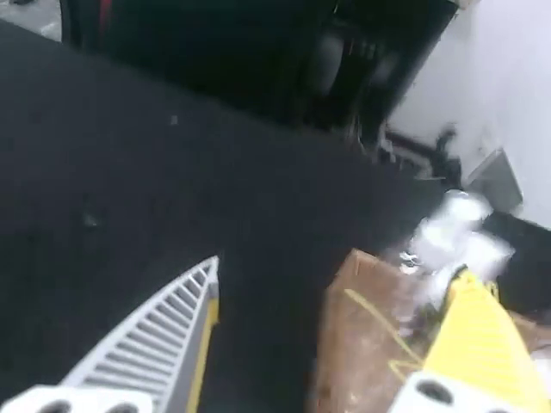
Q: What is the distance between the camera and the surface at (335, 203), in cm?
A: 36.5 centimeters
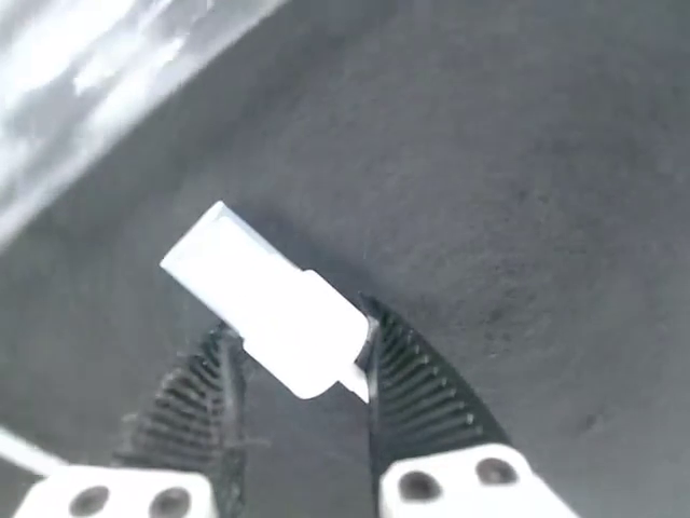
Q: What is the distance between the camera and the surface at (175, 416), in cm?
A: 9.3 centimeters
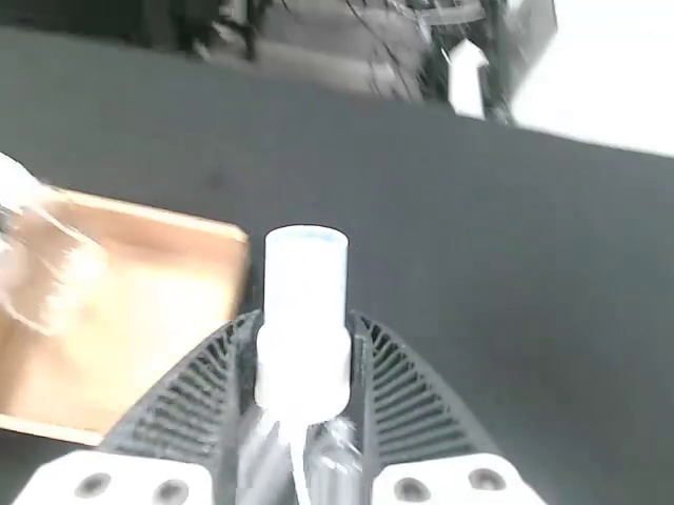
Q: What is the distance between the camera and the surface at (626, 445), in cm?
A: 34.9 centimeters
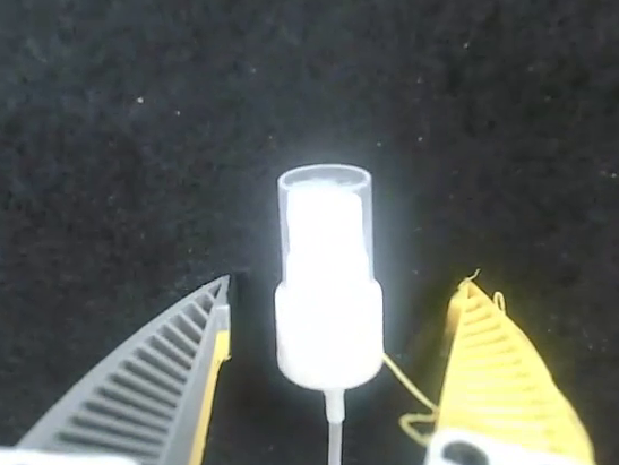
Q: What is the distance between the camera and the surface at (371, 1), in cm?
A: 8.9 centimeters
